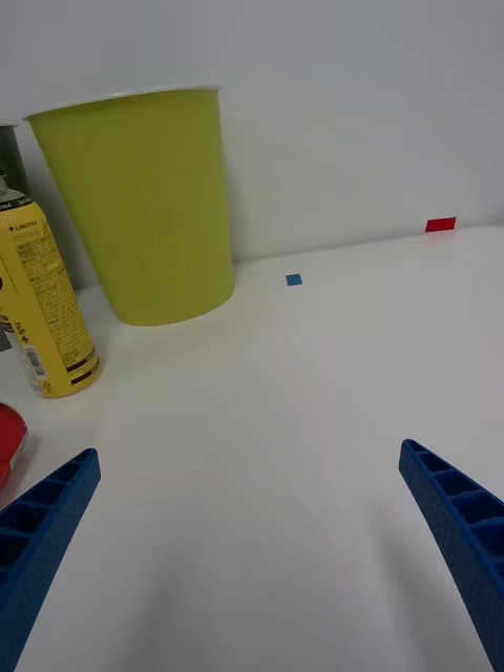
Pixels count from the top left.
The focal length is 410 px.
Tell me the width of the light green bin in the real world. It's about 168 millimetres across.
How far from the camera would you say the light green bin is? Around 400 millimetres.
